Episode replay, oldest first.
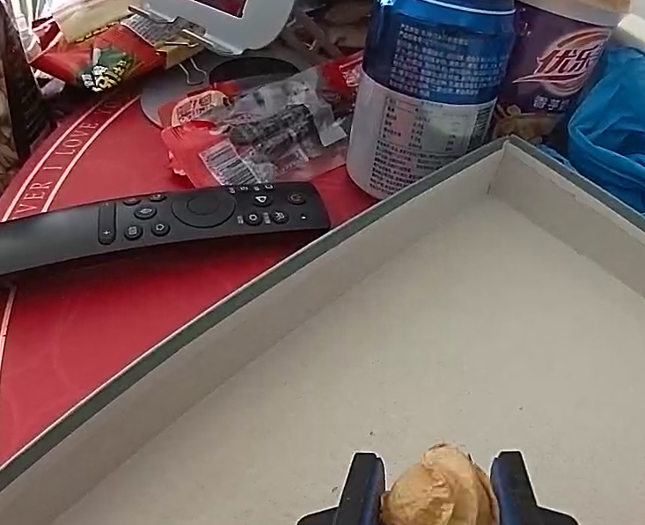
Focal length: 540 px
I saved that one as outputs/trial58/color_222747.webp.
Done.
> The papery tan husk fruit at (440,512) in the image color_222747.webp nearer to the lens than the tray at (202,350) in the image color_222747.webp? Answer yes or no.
yes
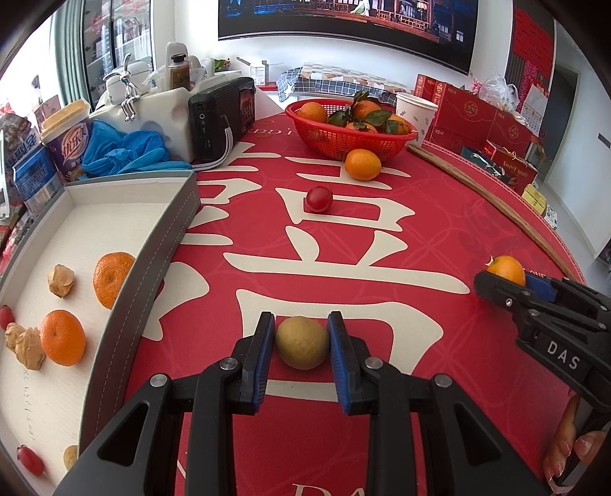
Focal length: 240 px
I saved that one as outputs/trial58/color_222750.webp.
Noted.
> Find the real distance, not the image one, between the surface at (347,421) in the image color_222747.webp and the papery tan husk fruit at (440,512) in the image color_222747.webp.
8 centimeters
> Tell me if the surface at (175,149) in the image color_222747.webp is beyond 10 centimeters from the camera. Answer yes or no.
yes
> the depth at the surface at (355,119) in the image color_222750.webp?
23 centimeters
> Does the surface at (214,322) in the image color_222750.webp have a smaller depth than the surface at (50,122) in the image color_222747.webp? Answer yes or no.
yes
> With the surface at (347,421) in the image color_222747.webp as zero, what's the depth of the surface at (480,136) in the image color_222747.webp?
7 centimeters
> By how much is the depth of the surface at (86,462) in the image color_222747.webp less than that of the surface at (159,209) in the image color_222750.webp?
5 centimeters
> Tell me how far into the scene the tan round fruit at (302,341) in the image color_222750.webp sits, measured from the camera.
10 centimeters
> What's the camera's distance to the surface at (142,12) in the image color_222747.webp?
33 centimeters
